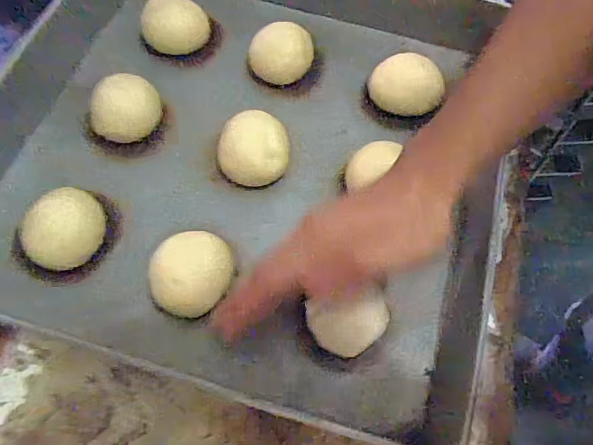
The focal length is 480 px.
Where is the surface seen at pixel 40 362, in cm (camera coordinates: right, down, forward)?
(-19.0, 10.4, 35.5)

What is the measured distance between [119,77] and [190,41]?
0.306ft

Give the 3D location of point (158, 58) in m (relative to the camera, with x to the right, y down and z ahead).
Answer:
(-0.142, -0.169, 0.492)

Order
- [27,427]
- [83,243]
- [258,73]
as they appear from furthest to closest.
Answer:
1. [258,73]
2. [83,243]
3. [27,427]

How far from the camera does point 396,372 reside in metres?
0.361

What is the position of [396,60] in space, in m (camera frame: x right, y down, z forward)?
(0.097, -0.156, 0.461)

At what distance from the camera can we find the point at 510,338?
36.8cm

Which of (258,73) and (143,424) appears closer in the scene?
(143,424)

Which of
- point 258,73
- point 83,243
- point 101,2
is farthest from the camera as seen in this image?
point 101,2

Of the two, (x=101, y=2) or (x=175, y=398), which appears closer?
(x=175, y=398)

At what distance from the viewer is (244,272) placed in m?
0.390

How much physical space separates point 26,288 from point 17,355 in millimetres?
53

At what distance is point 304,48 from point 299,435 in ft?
1.131

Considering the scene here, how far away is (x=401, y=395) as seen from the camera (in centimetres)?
35.5

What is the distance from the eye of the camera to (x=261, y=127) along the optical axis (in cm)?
41.2

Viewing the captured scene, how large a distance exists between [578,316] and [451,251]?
0.102 metres

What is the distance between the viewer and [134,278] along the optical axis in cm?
38.2

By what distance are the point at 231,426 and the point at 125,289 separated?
133 millimetres

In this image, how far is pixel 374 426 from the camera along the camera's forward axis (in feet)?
1.135

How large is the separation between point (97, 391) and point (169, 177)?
18.7 centimetres

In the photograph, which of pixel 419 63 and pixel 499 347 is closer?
pixel 499 347

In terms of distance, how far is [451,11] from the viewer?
0.475 meters

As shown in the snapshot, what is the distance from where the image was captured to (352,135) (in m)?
0.457
